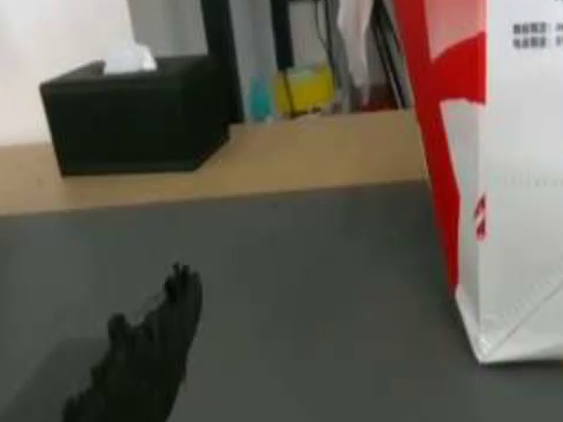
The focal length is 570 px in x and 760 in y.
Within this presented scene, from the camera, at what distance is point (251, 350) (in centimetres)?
45.2

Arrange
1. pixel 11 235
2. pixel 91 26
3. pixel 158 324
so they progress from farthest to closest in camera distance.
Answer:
pixel 91 26, pixel 11 235, pixel 158 324

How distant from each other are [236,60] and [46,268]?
0.571 m

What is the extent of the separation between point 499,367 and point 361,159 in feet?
1.255

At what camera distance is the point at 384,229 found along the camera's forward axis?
0.570 metres

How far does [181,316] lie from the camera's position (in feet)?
0.395

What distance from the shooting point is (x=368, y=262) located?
20.68 inches

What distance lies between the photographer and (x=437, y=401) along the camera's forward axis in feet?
1.212

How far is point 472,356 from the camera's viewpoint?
397mm

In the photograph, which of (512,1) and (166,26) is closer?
(512,1)

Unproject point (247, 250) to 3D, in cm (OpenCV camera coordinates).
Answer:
(-3.0, 3.0, 58.1)

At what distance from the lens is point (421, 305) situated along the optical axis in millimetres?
456

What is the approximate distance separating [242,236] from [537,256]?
0.335 metres

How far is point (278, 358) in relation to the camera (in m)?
0.438

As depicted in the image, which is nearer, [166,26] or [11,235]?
[11,235]

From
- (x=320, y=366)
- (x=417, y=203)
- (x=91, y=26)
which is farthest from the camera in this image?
(x=91, y=26)

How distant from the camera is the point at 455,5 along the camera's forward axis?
34.5 cm

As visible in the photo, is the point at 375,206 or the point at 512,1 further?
the point at 375,206

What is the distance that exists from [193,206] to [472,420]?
422mm

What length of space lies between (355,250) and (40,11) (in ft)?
2.203

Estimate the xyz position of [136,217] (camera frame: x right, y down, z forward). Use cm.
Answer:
(-15.9, 0.8, 69.4)

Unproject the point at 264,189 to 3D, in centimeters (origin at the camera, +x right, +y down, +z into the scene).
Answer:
(-1.7, -1.8, 70.5)

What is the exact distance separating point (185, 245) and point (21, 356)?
0.556ft
